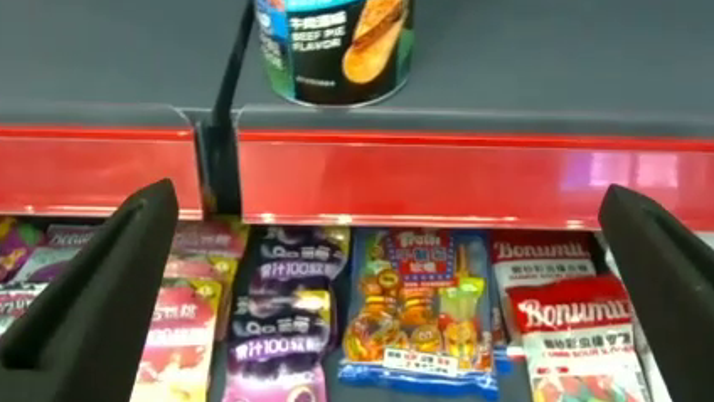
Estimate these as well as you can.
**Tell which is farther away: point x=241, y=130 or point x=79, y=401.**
point x=241, y=130

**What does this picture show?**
A gripper's two dark fingers reach toward a store shelf with colourful candy packets below and a can standing above.

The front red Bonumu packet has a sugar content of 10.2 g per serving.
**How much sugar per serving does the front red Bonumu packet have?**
10.2 g per serving

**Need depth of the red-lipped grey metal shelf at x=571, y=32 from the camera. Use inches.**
roughly 10.6 inches

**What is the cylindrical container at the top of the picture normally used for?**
Holding packaged food

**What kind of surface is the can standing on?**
It is standing on a dark grey shelf with a glossy red front edge.

